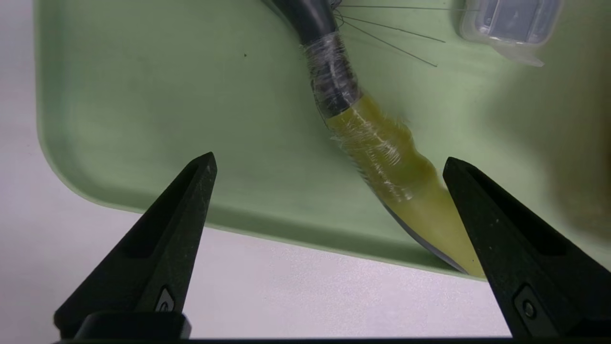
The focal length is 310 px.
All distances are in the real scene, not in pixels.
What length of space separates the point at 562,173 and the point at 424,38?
10.5 cm

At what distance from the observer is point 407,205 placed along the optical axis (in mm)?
136

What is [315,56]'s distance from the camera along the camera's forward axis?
0.118 meters

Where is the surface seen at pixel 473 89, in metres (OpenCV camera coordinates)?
(0.083, -0.041, 0.150)

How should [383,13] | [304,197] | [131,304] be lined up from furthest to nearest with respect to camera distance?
1. [304,197]
2. [383,13]
3. [131,304]

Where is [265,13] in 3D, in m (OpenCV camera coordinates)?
(-0.018, -0.074, 0.141)

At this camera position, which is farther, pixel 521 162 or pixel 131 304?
pixel 521 162

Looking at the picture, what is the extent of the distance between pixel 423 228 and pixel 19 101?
208mm

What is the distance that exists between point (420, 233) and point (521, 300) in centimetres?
6.3

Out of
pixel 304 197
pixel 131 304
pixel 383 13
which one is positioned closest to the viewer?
pixel 131 304

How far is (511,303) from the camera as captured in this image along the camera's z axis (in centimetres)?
8.3

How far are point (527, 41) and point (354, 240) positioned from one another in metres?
0.125

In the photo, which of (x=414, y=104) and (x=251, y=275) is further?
(x=251, y=275)

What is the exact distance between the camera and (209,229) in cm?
17.5

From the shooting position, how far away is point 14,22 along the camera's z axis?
0.144 meters

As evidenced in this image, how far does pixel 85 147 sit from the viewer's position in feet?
0.520

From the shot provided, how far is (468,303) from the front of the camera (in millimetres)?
188

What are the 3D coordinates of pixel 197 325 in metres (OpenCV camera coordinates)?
(-0.068, 0.095, 0.193)

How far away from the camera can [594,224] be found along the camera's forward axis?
170 mm

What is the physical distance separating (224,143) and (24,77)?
103 millimetres

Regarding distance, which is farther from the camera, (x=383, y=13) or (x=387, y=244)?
(x=387, y=244)

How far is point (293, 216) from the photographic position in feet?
0.558

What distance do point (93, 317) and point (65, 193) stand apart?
0.471ft
